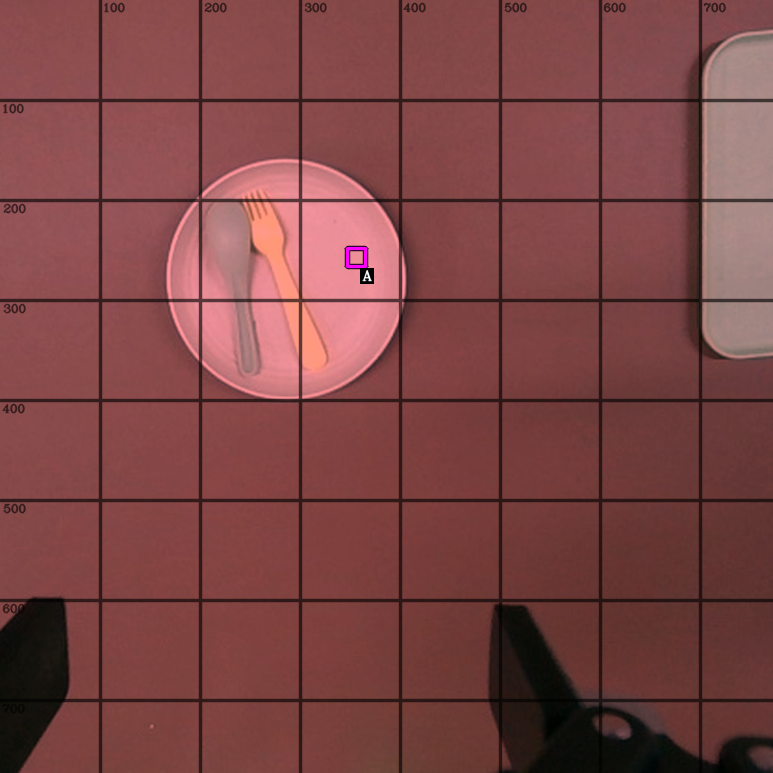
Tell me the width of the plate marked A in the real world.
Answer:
Close to 20.4 centimetres.
